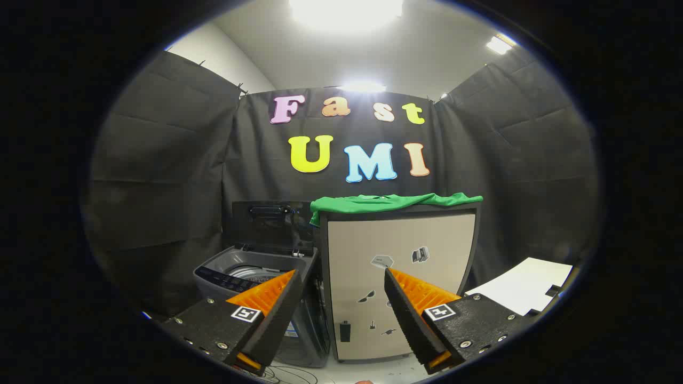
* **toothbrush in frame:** No
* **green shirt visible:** Yes
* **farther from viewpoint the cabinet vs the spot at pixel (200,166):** The spot at pixel (200,166)
